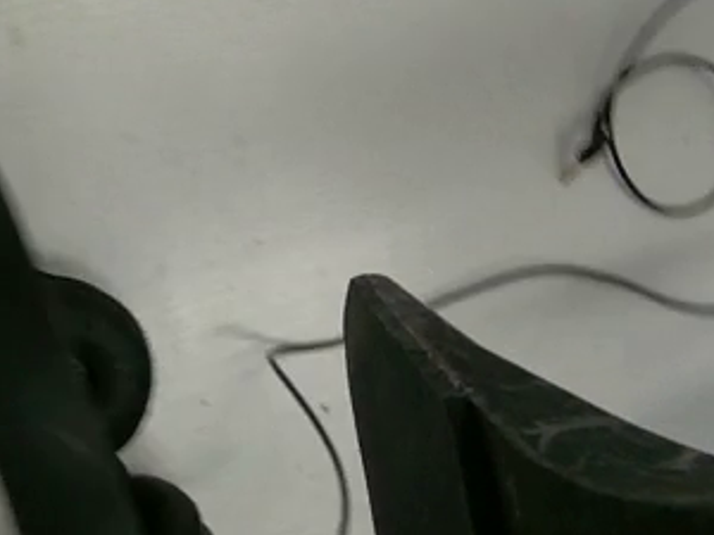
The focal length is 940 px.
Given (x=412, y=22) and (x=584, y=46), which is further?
(x=584, y=46)

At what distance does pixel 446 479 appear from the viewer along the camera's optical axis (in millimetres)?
96

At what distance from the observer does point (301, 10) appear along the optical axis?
344mm

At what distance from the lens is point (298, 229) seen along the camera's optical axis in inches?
14.16

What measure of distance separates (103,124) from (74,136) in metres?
0.011

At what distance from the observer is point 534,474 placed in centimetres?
7.5

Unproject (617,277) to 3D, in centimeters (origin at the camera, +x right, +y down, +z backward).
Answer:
(10.8, 0.3, -42.3)

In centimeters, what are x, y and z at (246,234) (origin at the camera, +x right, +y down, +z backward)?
(-4.2, -1.3, -35.1)

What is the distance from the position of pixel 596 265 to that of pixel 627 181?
0.037 meters

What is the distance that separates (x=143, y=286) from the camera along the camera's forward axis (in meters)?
0.339

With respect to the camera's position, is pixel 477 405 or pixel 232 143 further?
pixel 232 143

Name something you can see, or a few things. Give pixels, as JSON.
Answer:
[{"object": "headphones", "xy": [34, 369]}]

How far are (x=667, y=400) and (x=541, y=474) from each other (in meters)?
0.391

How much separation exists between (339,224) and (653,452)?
0.938ft

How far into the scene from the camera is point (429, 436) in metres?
0.102

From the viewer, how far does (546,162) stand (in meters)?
0.399

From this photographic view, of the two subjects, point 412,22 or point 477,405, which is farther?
point 412,22

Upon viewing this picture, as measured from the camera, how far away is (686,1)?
0.412 meters
